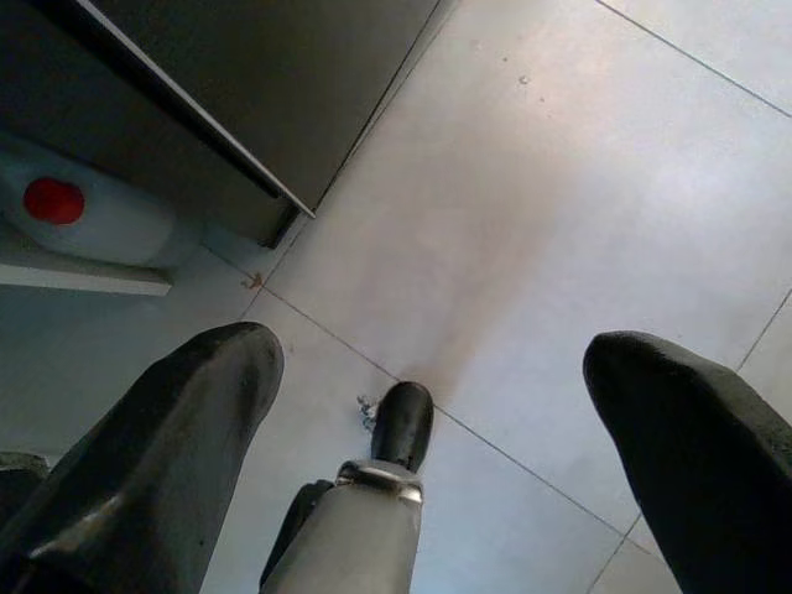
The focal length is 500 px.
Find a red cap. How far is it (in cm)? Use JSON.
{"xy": [53, 201], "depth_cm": 46.0}
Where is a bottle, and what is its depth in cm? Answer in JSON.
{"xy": [78, 210], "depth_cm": 47.8}
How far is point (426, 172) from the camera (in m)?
0.68
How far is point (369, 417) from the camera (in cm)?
67.4
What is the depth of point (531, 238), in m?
0.67
